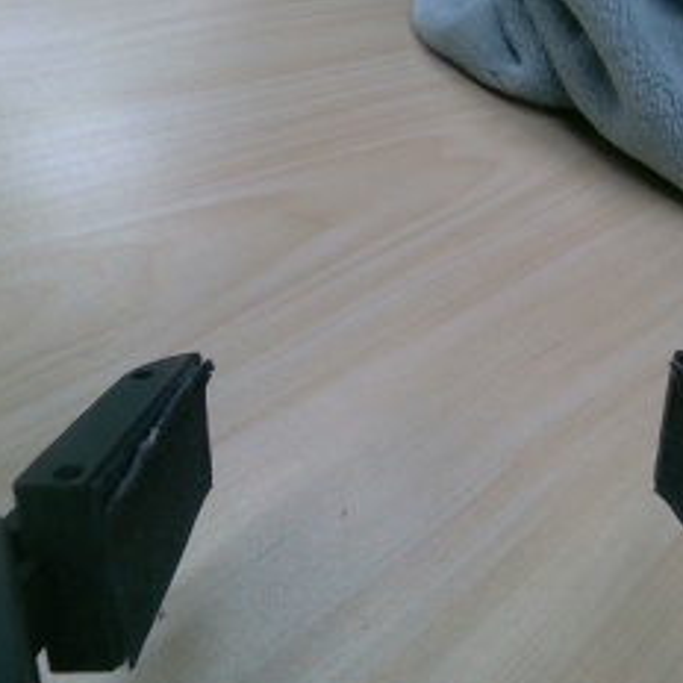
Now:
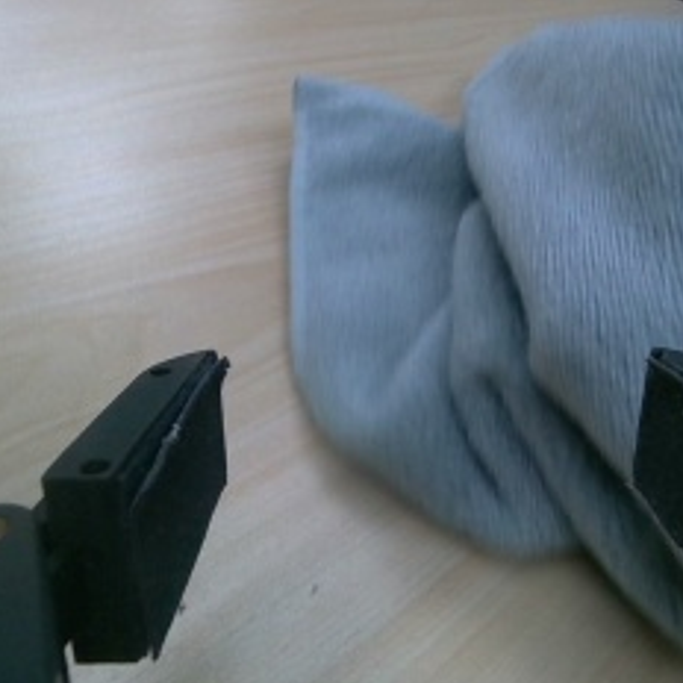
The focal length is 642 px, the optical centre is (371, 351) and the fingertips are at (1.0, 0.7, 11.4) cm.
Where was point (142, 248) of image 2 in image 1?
[151, 181]
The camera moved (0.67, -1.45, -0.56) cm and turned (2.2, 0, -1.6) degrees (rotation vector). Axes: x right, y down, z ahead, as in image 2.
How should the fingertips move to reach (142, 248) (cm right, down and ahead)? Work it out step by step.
Match in image 1: (151, 181)
Lens distortion: small
Without the rotation = (151, 181) rotated by (-2.2, 0, 1.6) degrees = (158, 201)
Disparity in y = 201 - 248 = -47 px
Pixels from centre = 201 - 351 = -150 px
Depth = (focal length * move down - pixels from centre * move ahead) / disparity = (642 * (-1.45) - (-150) * (-0.56)) / (-47) = (-930.9 - 84) / (-47) = -1014.9 / (-47) = 21.6 cm
Right of the camera = (x - centre x) * depth / focal length = (142 - 371) * 21.6 / 642 = -7.7 cm
Down from the camera = (y - centre y) * depth / focal length = (248 - 351) * 21.6 / 642 = -3.5 cm
From the fingertips = (right, down, depth) - fingertips = (-7.7, -3.5, 21.6) - (1.0, 0.7, 11.4) = (-8.7, -4.2, 10.2) cm
Is that point where the fingertips would close? no
